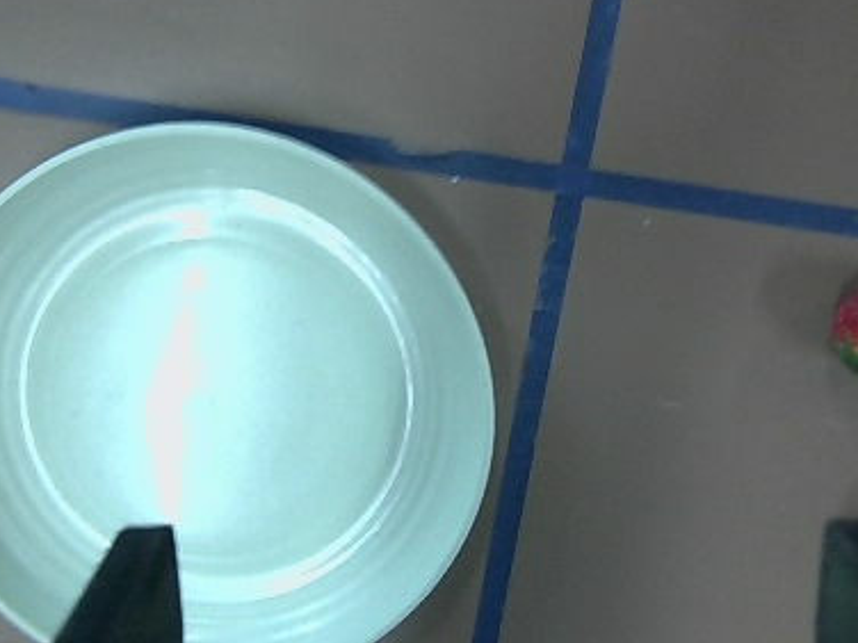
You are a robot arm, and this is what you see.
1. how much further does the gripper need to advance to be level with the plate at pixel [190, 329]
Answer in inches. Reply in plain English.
The fingertips would draw even with the plate at pixel [190, 329] after a forward move of 8.4 inches.
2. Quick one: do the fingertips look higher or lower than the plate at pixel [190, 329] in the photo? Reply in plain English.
The fingertips are lower in the photo.
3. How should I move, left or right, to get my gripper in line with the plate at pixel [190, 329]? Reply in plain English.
The side of the gripper that the plate at pixel [190, 329] is on is the left.
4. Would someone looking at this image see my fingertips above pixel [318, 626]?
Yes.
